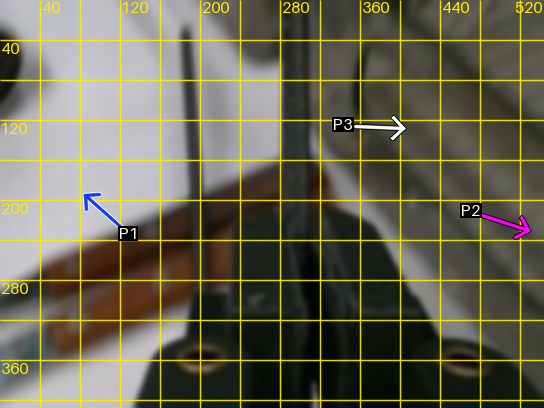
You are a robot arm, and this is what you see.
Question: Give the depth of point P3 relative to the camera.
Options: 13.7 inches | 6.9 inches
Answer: 6.9 inches

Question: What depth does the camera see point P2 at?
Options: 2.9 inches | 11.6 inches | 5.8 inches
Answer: 5.8 inches

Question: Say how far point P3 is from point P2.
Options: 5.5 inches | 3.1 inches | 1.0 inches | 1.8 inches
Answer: 1.8 inches

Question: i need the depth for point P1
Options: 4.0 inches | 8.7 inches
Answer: 8.7 inches

